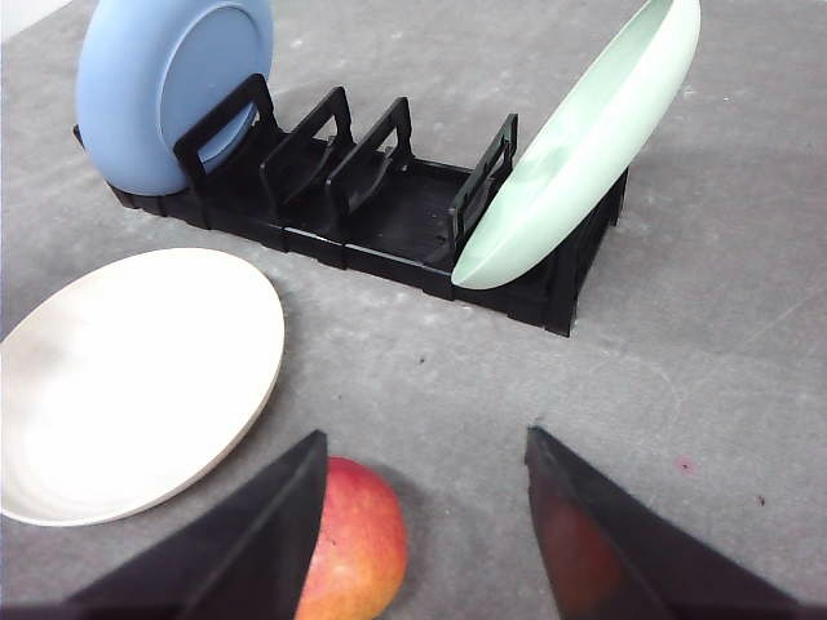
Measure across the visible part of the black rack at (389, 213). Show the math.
True size ≈ 12.3 cm
Edges: (346, 268), (395, 101)
Size in pixels = sqrt((395 - 346)^2 + (268 - 101)^2) = 174 px
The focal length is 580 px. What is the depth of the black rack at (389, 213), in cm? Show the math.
Distance = focal length * true size / size in pixels = 580 * 12.3 / 174 = 41.0 cm
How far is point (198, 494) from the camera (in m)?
0.333
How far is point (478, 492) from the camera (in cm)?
31.0
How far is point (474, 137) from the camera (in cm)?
50.4
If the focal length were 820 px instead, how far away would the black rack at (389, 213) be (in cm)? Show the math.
Distance = focal length * true size / size in pixels = 820 * 12.3 / 174 = 58.0 cm
